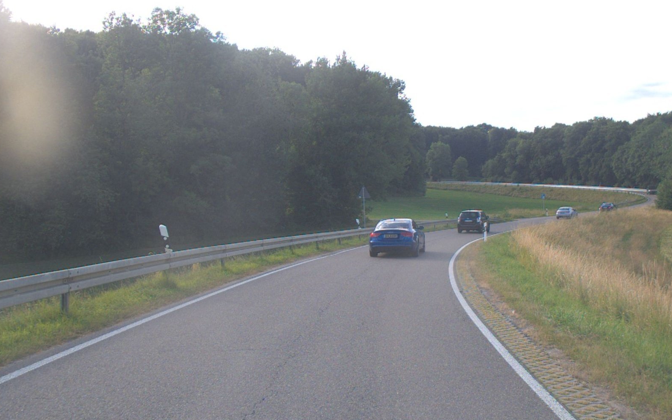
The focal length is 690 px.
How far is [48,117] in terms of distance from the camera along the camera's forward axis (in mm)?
63638

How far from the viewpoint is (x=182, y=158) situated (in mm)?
72848

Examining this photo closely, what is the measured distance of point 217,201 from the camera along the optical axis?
7322 cm

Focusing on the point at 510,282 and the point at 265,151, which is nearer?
the point at 510,282

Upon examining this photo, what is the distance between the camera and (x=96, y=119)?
70.9m

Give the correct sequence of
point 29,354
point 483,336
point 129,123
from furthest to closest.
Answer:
point 129,123, point 483,336, point 29,354

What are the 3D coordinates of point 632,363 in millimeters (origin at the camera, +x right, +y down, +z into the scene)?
(3190, 1575, 7226)

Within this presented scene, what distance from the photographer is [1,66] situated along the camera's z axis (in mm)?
68344

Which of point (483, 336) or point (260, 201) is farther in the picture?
point (260, 201)

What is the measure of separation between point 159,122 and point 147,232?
1067cm

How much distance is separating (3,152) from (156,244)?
15.8 meters

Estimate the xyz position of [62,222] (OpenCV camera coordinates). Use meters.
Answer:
(-24.32, 1.03, 62.39)

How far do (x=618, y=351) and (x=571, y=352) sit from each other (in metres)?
0.55

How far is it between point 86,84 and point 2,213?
17772 mm

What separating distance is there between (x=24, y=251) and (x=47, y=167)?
7.90m

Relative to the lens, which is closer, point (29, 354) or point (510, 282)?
point (29, 354)

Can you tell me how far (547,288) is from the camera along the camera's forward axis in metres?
14.5

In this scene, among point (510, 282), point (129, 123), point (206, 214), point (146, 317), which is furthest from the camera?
point (206, 214)

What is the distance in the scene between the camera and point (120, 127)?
67.1m

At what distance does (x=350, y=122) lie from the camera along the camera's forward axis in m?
79.9

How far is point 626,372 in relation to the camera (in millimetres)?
6891

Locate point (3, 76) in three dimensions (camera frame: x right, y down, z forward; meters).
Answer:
(-27.95, -10.70, 59.30)

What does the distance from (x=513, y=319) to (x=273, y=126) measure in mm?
63987
